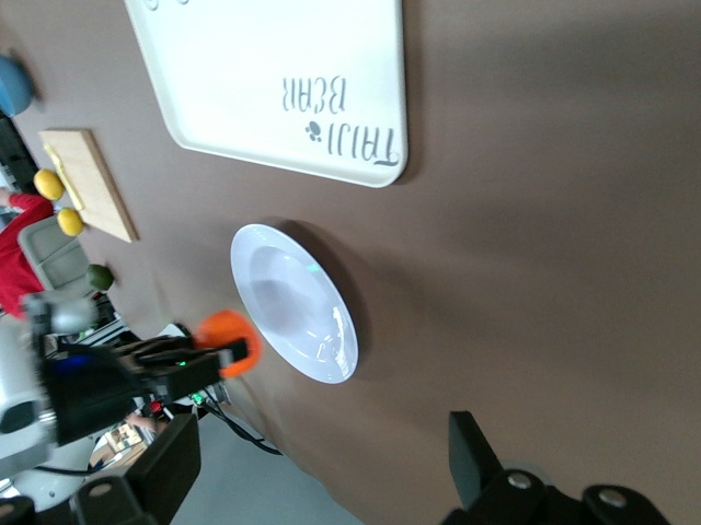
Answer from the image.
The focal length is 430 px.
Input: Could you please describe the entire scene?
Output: A smooth brown surface fills most of the view, with a shiny white dish near the middle and a larger white item with printed lettering above it. Along the left side are a wooden board, yellow fruit-like objects, a blue item and something red. Robotic equipment with black parts and an orange piece occupies the lower left, and further black gripper parts appear at the bottom edge.
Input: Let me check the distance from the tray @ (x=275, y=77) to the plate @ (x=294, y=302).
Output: Going straight from the tray @ (x=275, y=77) to the plate @ (x=294, y=302) covers 27.3 cm.
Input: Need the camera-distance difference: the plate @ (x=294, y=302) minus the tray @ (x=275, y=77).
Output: The depth of the plate @ (x=294, y=302) minus the depth of the tray @ (x=275, y=77) comes out to 15.9 cm.
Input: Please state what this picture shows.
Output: The picture shows a brown tabletop bearing assorted kitchen items, with parts of robotic equipment visible along the left and lower edges.
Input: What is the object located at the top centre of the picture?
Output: It is a white rectangular tray with dark lettering on it.
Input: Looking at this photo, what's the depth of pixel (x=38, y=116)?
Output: Pixel (x=38, y=116) appears at a camera distance of 101.3 cm.
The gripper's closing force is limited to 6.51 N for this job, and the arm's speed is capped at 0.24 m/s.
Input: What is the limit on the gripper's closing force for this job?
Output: 6.51 N
